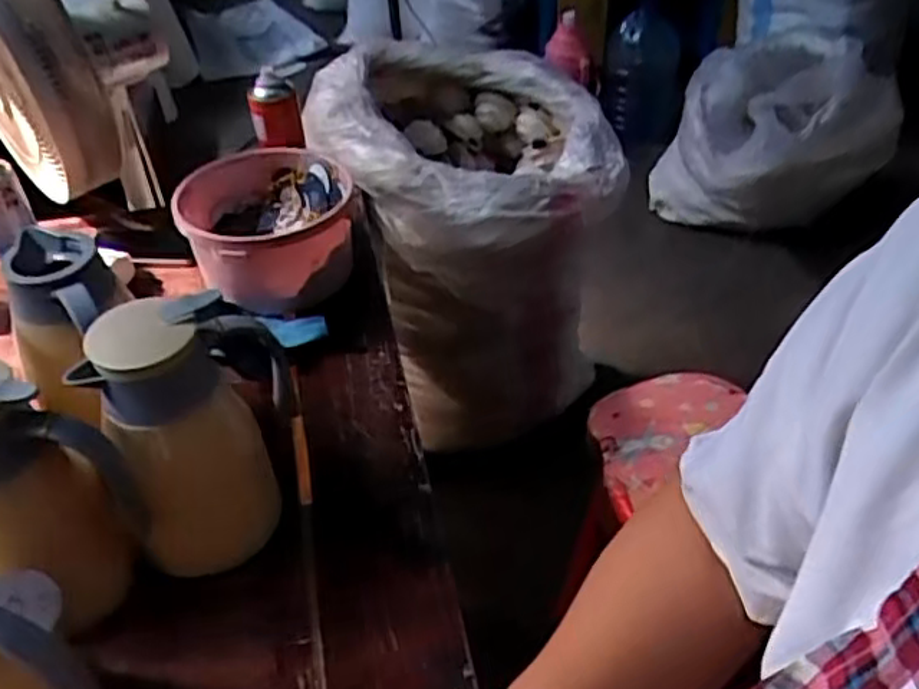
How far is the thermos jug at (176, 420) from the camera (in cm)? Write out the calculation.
Edge pixels: (176, 298), (176, 575)
True span ≈ 24.7 cm
Span in the image = 575 − 298 = 277 px
Focal length ≈ 830 px
Distance = focal length × true span ÷ span in the image = 830 × 24.7 ÷ 277 = 74.0 cm
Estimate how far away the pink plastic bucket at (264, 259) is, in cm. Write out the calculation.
Edge pixels: (171, 210), (354, 210)
True span ≈ 24.7 cm
Span in the image = 354 − 171 = 183 px
Distance = focal length × true span ÷ span in the image = 830 × 24.7 ÷ 183 = 112.0 cm
